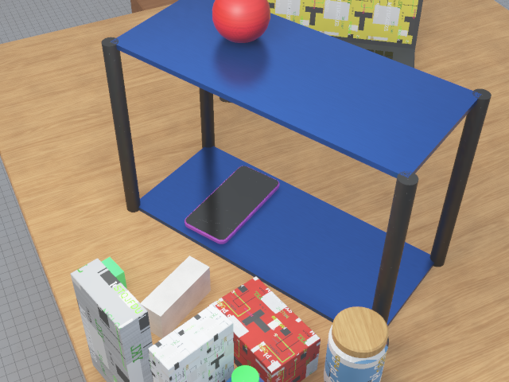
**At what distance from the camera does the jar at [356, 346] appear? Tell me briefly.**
Maybe 0.838 m.

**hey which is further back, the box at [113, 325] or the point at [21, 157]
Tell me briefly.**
That would be the point at [21, 157].

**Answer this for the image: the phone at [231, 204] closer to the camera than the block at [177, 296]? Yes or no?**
no

